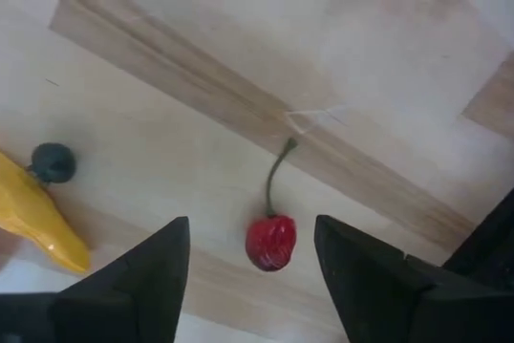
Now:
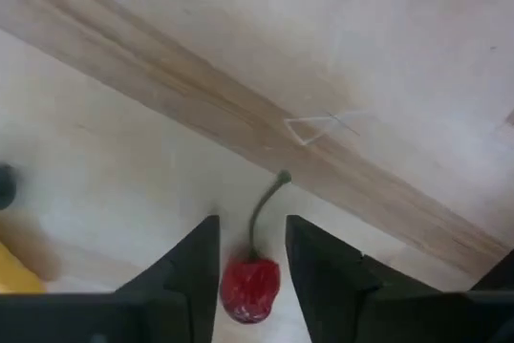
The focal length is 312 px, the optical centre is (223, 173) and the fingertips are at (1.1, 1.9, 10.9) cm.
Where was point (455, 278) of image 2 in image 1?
[433, 251]
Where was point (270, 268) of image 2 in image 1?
[287, 223]
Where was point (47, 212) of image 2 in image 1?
[97, 187]
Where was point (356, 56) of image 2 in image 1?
[340, 63]
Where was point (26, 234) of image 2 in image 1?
[78, 206]
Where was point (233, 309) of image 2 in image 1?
[258, 258]
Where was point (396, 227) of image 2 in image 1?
[381, 206]
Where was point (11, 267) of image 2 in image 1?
[67, 233]
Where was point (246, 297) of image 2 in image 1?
[269, 247]
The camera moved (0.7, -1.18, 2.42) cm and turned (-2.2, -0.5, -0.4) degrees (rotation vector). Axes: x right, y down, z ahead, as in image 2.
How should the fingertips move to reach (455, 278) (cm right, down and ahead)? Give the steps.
Match in image 1: (433, 251)
Lens distortion: small
Corrected for the turn = (433, 251) rotated by (2.2, 0.5, 0.4) degrees = (435, 240)
Parallax in y = 240 - 278 = -38 px
Pixels from centre = 240 - 173 = 67 px
Depth = (focal length · move down - pixels from centre · move ahead) / parallax = (312 · (-1.18) - 67 · 2.42) / (-38) = (-368.16 - 162.14) / (-38) = -530.3 / (-38) = 14.0 cm
Right of the camera ≈ 10.6 cm
Down from the camera ≈ 4.7 cm
From the fingertips = (right, down, depth) - fingertips = (10.6, 4.7, 14.0) - (1.1, 1.9, 10.9) = (9.5, 2.8, 3.1) cm
Between the fingers? no
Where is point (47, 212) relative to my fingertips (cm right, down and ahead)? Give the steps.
Match in image 1: (97, 187)
Lens distortion: small
Corrected for the turn = (97, 187) rotated by (2.2, 0.5, 0.4) degrees = (100, 174)
Parallax in x = 100 - 47 = 53 px
Pixels from centre = 100 - 223 = -123 px
Depth = (focal length · move right - pixels from centre · move ahead) / parallax = (312 · 0.7 - (-123) · 2.42) / 53 = (218.4 - (-297.66)) / 53 = 516.06 / 53 = 9.7 cm
Right of the camera = (x - centre x) · depth / focal length = (47 - 223) · 9.7 / 312 = -5.5 cm
Down from the camera = (y - centre y) · depth / focal length = (212 - 173) · 9.7 / 312 = 1.2 cm
From the fingertips = (right, down, depth) - fingertips = (-5.5, 1.2, 9.7) - (1.1, 1.9, 10.9) = (-6.6, -0.7, -1.2) cm
Between the fingers? no
